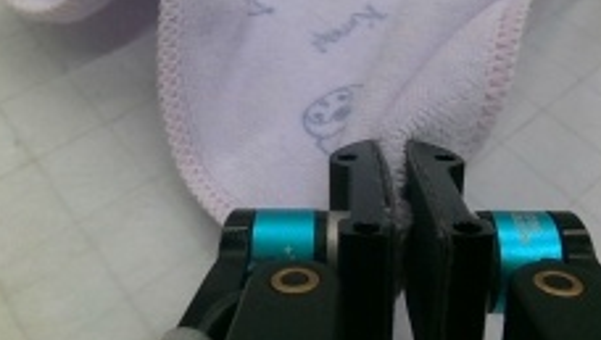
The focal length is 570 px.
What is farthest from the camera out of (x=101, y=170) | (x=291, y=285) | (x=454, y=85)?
(x=101, y=170)

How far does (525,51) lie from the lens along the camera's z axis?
175mm

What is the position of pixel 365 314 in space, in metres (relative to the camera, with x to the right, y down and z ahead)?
(0.009, 0.020, 0.079)

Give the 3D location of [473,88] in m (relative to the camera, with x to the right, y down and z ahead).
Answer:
(0.037, -0.018, 0.121)

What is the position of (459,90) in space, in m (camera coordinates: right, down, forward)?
(0.035, -0.017, 0.122)

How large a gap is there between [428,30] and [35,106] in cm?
10.6

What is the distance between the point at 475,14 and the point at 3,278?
0.421 feet

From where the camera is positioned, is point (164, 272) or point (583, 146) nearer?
point (164, 272)

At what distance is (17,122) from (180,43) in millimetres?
53

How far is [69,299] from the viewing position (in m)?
0.126

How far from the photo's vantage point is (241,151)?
13.7 cm

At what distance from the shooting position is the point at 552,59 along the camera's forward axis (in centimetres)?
17.4

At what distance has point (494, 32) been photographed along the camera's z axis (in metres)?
0.128

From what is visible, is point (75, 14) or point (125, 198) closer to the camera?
point (125, 198)

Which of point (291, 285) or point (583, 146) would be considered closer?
point (291, 285)

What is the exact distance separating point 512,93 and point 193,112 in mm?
92

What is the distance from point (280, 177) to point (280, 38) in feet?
0.165

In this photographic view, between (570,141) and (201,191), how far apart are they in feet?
0.331

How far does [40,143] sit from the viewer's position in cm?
15.1

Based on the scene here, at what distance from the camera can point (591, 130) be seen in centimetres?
15.7

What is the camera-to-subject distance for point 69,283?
12.8 cm

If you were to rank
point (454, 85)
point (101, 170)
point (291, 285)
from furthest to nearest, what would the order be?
1. point (101, 170)
2. point (454, 85)
3. point (291, 285)

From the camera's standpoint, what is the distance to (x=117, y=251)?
0.133 metres
